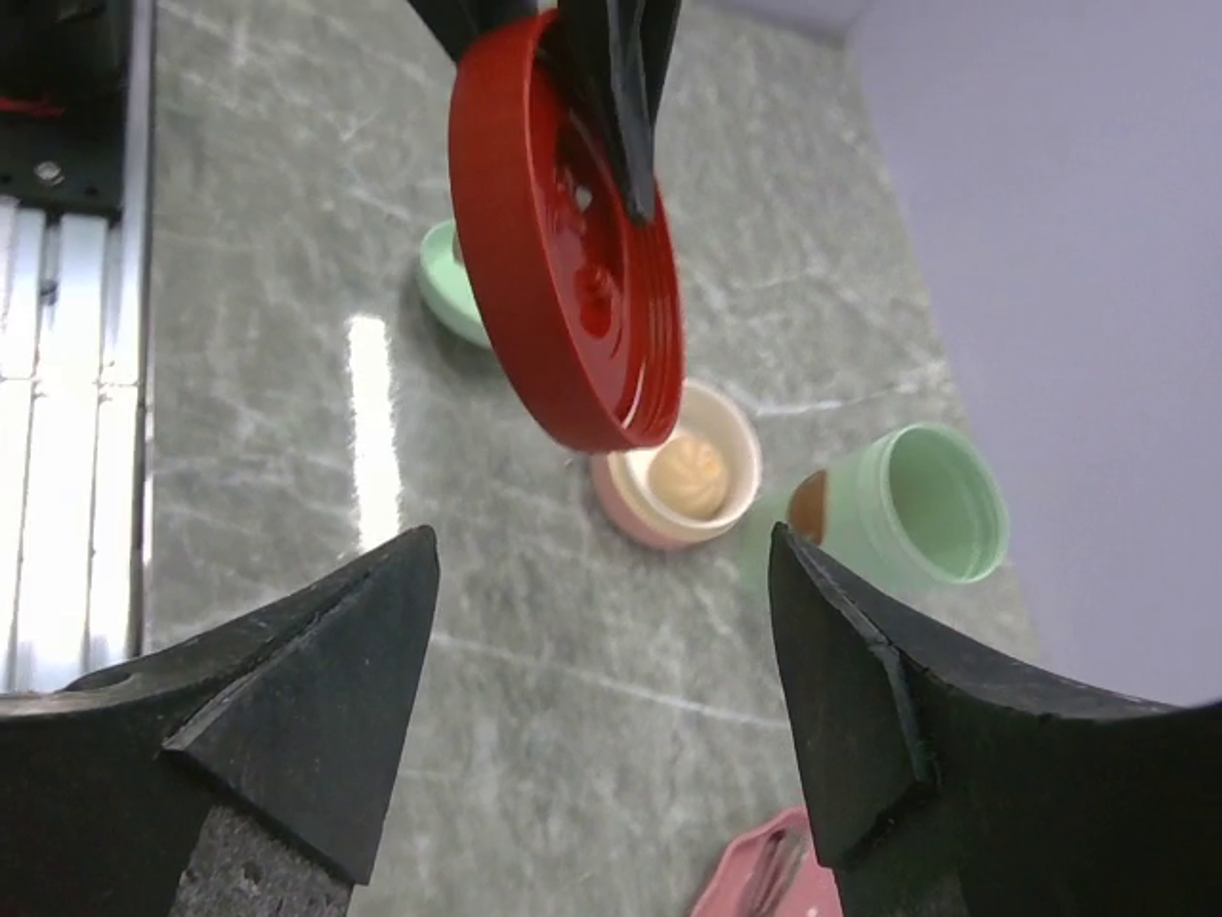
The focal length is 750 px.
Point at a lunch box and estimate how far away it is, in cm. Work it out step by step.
Pixel: (678, 469)
Opposite edges: (618, 526), (750, 421)
Apparent span = √((750 − 618)² + (526 − 421)²) = 169 px
Actual span ≈ 12.4 cm
Distance from the camera = focal length × actual span ÷ apparent span = 750 × 12.4 ÷ 169 = 55.0 cm
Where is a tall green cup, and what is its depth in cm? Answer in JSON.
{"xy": [917, 507], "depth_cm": 53.9}
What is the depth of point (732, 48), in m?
0.79
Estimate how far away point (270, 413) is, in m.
0.45
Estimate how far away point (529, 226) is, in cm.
15.3
